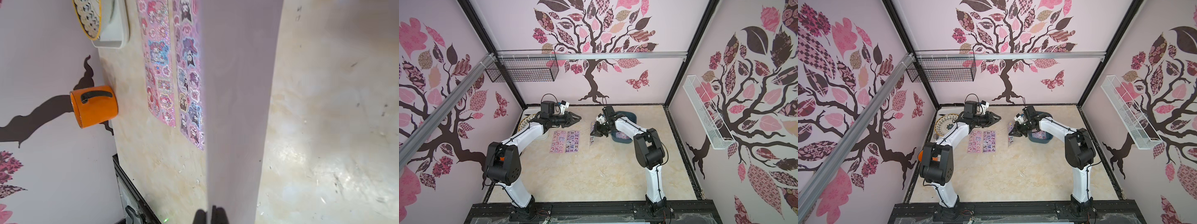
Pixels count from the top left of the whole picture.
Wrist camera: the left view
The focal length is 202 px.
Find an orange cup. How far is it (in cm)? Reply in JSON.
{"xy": [93, 106], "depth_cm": 46.5}
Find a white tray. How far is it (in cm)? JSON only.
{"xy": [121, 9], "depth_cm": 33.2}
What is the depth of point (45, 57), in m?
0.51
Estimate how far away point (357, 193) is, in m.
0.14
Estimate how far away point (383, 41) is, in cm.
11.0
